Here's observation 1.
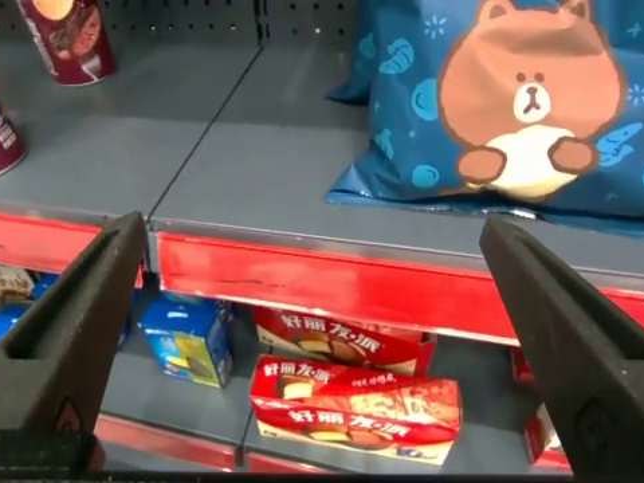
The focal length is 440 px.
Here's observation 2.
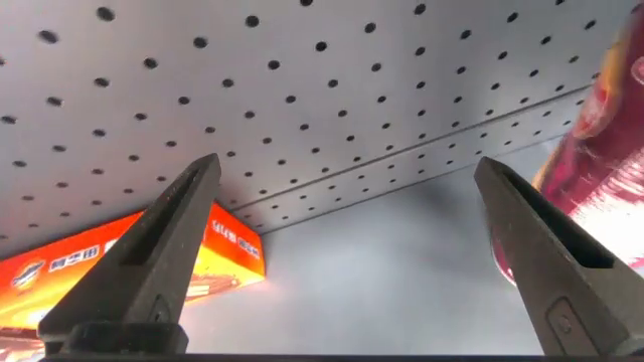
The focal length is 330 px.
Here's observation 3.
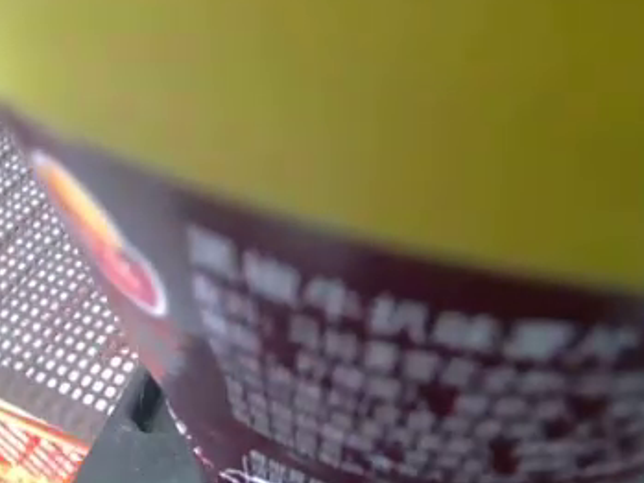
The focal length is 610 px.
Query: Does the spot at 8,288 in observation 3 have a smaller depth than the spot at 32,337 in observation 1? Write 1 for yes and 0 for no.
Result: 0
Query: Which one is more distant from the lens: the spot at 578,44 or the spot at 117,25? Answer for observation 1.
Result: the spot at 117,25
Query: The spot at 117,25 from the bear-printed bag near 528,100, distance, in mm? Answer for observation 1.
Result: 480 mm
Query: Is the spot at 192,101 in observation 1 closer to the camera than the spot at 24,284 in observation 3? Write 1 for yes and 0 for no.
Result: 1
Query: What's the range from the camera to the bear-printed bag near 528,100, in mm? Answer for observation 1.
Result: 243 mm
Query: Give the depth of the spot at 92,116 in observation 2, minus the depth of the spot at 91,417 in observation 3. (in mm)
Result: -224 mm
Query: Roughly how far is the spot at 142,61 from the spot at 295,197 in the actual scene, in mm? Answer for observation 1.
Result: 298 mm
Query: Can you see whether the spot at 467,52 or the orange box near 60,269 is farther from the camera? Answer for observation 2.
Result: the orange box near 60,269
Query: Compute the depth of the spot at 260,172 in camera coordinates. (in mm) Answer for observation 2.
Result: 229 mm
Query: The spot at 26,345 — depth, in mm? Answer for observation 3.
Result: 438 mm
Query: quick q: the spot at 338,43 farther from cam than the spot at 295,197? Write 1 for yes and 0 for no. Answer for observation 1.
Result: 1
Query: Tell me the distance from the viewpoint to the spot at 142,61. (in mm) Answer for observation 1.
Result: 469 mm
